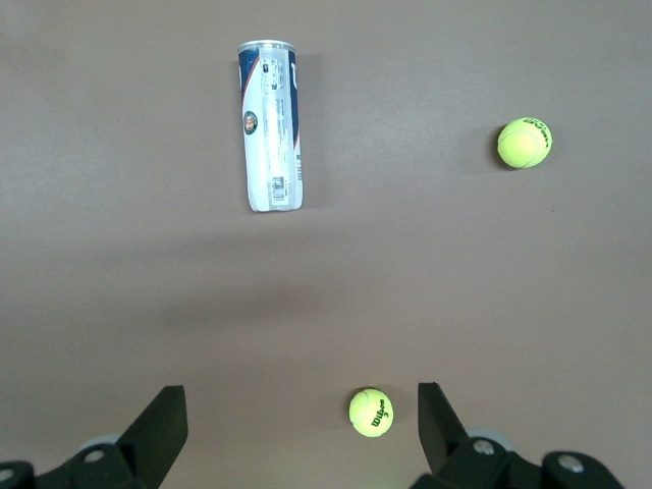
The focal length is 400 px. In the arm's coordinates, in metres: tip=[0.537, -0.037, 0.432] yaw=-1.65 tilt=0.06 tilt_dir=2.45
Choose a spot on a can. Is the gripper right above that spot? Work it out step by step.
Can: pixel (268, 61)
Going straight down, the gripper lands at: (328, 238)
Error right in the picture: about -0.070 m
Error up in the picture: about 0.231 m
Picture right, in the arm's axes = (cos(yaw), sin(yaw)) = (cos(-1.65), sin(-1.65)) = (-0.079, -0.997)
Picture up, in the arm's axes = (-sin(yaw), cos(yaw)) = (0.997, -0.079)
Move = error right * picture right + error up * picture up = -0.070 * (-0.079, -0.997) + 0.231 * (0.997, -0.079) = (0.236, 0.052) m
Target = tip + move = (0.537, -0.037) + (0.236, 0.052) = (0.773, 0.015) m
Length of the move = sqrt(0.236^2 + 0.052^2) = 0.242 m
Lined up (within 0.02 m)? 0.242 >= 0.02, so no
